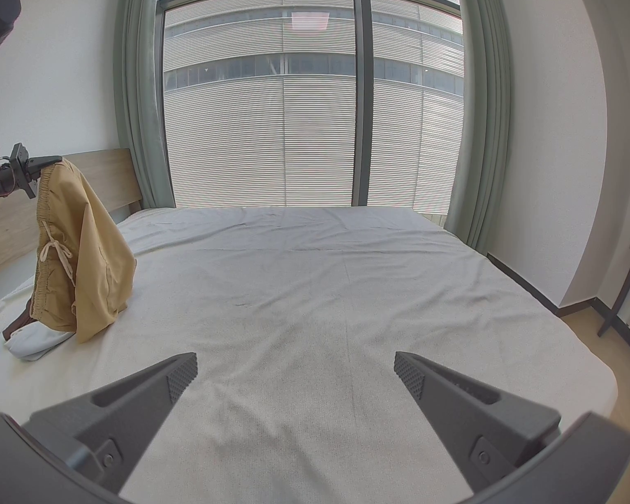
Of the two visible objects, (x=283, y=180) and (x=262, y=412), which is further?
(x=283, y=180)

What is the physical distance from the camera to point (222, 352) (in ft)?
1.196

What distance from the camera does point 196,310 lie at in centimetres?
46.2

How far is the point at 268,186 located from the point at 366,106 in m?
0.846

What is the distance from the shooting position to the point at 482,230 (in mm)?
1416

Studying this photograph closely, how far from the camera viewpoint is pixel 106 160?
0.886 metres

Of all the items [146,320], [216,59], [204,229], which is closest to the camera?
[146,320]

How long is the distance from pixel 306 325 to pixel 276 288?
6.21 inches

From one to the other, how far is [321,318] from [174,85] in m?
1.793

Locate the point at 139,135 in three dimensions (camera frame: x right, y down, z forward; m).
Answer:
(-1.169, -0.795, 1.033)

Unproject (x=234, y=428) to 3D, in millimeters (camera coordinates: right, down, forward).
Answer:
(-111, 259, 241)

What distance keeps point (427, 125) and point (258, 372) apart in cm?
166.7

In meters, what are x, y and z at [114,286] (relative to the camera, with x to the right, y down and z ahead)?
(-0.488, 0.089, 0.385)

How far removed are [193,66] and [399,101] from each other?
4.798 feet

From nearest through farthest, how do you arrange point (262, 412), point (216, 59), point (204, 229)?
point (262, 412) < point (204, 229) < point (216, 59)

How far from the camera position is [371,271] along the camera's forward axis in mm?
654

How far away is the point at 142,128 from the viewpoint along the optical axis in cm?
100.6

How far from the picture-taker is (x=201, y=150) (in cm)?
129.8

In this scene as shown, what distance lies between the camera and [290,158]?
139.5 centimetres

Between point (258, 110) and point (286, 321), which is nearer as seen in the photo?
point (286, 321)

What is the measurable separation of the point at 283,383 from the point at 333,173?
140.3cm

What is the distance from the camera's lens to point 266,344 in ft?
1.282

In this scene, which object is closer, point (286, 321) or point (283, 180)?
point (286, 321)
